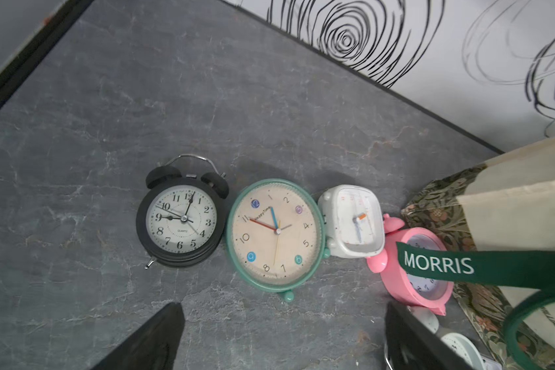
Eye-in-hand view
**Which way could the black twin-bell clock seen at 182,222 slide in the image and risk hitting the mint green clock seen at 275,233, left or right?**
right

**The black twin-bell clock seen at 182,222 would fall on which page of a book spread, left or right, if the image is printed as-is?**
left

